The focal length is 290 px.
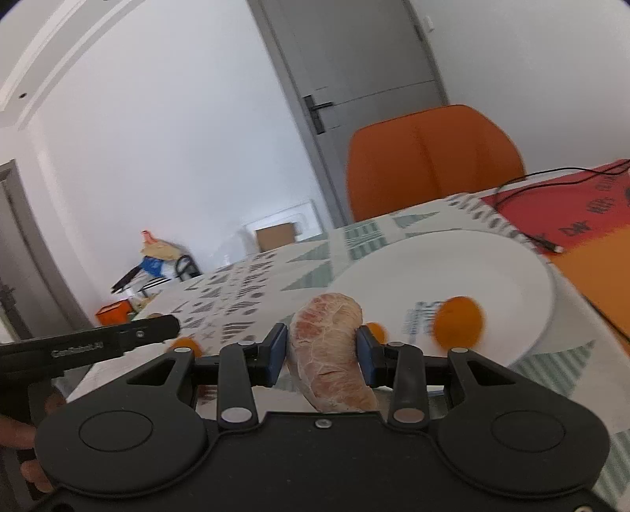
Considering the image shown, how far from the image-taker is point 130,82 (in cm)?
140.6

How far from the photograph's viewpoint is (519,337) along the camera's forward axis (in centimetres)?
16.1

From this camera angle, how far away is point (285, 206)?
175.3 centimetres

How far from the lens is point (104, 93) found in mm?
1425

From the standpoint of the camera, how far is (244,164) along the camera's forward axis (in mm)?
1653

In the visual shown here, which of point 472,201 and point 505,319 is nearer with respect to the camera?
point 505,319

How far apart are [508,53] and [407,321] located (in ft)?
3.477

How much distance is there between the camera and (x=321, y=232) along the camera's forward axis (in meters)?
1.771

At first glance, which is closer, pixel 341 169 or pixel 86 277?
pixel 341 169

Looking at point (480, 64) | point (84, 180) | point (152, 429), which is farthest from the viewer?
point (84, 180)

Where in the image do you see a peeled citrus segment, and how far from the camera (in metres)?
(328, 347), 0.114 metres

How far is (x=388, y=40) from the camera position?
4.239ft

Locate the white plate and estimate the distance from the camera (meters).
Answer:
(453, 256), 0.284 meters

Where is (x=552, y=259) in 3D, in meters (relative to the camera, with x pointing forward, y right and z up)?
(0.249, 0.249, 0.000)

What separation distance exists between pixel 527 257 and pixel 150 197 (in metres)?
2.111

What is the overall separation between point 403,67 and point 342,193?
2.780 ft

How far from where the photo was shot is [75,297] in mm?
1917

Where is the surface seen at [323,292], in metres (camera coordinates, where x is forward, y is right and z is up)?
(0.352, 0.000, -0.039)

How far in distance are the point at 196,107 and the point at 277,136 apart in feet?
1.845
